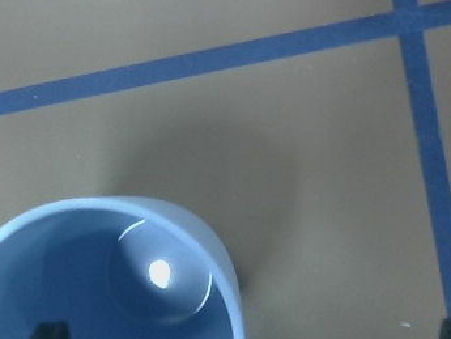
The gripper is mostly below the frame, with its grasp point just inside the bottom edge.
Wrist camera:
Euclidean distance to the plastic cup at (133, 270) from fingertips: 11.0cm
